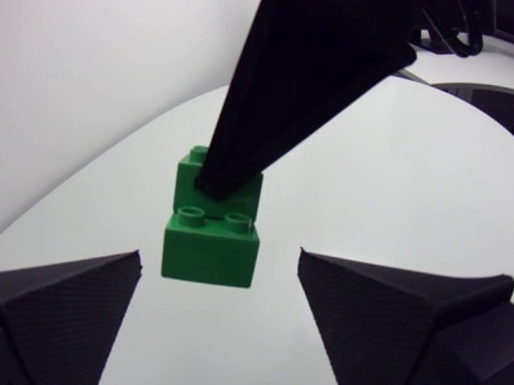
the small green brick near 209,245 depth estimate ... 9.6 cm.
the small green brick near 209,245 grip opening ... 3.1 cm.
